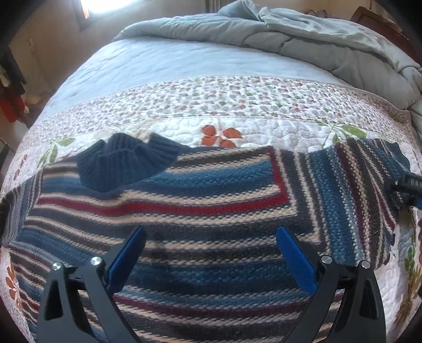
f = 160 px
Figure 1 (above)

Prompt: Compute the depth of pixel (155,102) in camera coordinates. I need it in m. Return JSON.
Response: {"value_m": 0.275}

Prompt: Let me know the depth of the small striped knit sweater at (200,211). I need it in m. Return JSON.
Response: {"value_m": 0.147}

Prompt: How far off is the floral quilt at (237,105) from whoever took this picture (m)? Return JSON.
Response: {"value_m": 0.248}

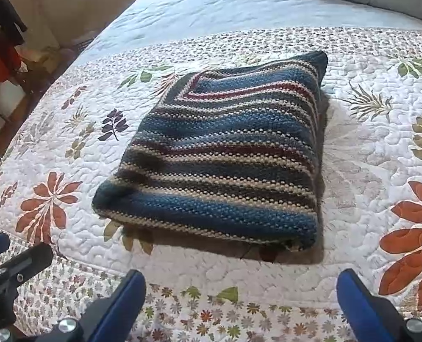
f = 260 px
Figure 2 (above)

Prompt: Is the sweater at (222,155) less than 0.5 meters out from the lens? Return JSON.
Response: {"value": true}

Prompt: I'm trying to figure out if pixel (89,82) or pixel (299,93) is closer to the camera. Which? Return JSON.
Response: {"value": "pixel (299,93)"}

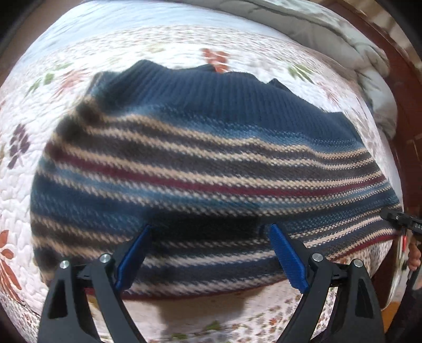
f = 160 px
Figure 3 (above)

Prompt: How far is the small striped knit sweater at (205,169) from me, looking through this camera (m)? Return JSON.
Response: {"value_m": 0.119}

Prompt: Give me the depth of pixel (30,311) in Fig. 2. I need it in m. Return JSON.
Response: {"value_m": 0.289}

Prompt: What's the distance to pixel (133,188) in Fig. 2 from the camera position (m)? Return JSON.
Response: {"value_m": 0.283}

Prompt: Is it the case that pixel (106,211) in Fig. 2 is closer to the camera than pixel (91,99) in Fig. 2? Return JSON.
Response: {"value": true}

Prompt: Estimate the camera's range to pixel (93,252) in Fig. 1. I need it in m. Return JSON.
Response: {"value_m": 0.129}

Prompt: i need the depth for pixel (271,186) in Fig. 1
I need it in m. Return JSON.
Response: {"value_m": 0.159}

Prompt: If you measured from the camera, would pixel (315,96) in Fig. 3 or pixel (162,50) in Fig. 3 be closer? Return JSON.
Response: {"value": "pixel (162,50) in Fig. 3"}

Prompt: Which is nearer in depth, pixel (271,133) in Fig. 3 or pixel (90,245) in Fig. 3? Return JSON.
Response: {"value": "pixel (90,245) in Fig. 3"}

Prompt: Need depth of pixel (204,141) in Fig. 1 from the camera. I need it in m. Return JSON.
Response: {"value_m": 0.211}

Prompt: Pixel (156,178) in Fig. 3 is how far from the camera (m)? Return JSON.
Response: {"value_m": 0.110}

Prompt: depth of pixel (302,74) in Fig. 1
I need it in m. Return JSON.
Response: {"value_m": 0.305}

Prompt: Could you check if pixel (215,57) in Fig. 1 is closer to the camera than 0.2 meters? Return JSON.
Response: {"value": false}

